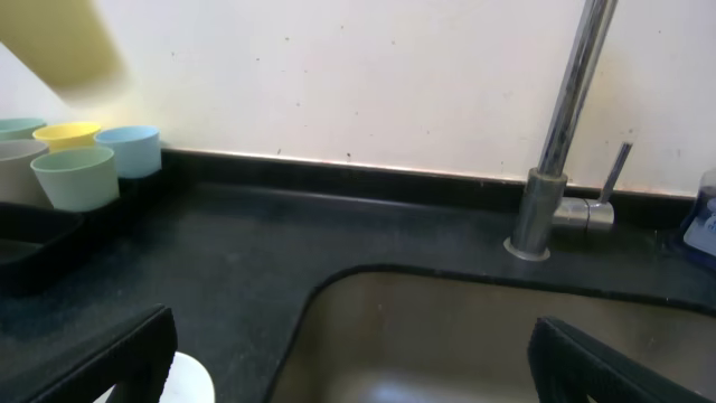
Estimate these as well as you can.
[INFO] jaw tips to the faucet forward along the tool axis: 26 centimeters
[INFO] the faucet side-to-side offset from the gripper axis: right 19 centimeters
